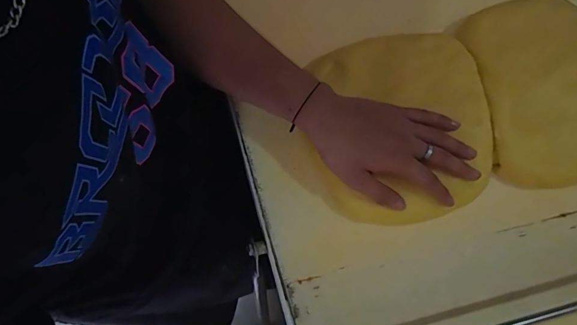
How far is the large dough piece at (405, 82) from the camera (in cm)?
43.5
